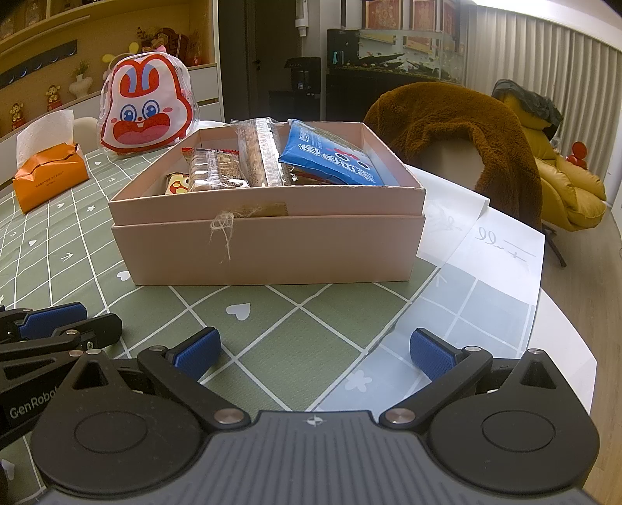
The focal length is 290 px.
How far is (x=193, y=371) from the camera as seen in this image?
0.099m

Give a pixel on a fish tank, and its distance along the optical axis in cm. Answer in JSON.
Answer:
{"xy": [408, 51], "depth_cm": 162.8}

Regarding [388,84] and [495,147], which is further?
[388,84]

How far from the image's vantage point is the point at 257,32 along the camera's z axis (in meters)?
2.199

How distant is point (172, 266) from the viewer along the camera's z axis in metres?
0.176

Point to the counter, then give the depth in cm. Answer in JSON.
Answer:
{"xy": [272, 323], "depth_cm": 16.6}

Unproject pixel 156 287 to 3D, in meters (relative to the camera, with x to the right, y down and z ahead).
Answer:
(-0.114, 0.018, 0.187)

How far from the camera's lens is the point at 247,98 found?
2681 mm

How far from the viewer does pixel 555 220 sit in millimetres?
1145

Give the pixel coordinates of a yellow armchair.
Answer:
(564, 183)

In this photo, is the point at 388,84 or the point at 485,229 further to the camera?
the point at 388,84

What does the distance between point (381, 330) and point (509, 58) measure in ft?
15.802

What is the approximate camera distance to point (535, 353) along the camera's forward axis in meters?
0.071

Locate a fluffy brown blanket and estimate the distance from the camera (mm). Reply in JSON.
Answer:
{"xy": [447, 128], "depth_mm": 542}

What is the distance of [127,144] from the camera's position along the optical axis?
45.5 centimetres

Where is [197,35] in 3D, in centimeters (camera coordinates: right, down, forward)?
(-63.7, -123.3, 111.2)

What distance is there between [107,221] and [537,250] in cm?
46.0

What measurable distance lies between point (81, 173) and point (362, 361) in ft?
1.804

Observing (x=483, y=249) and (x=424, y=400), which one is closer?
(x=424, y=400)

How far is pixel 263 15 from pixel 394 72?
1570 mm

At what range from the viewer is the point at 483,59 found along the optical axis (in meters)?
2.995
